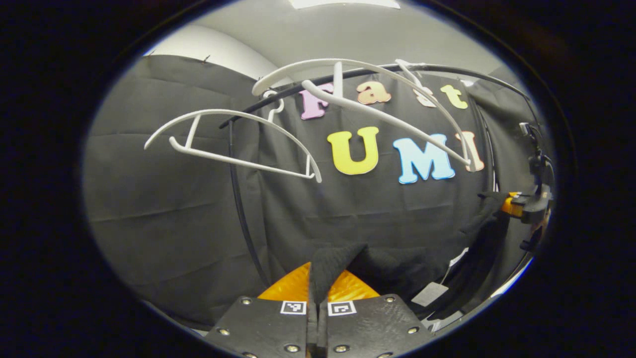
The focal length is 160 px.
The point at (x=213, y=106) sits 75.6 centimeters from the camera.
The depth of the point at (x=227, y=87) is 84.8 centimeters.
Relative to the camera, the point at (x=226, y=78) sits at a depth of 83.2 centimeters.
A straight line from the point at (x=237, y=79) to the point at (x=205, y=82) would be 36.2 centimeters long.
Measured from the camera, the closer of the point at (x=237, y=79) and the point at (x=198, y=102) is the point at (x=198, y=102).
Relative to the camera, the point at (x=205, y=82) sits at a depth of 66.2 centimeters.
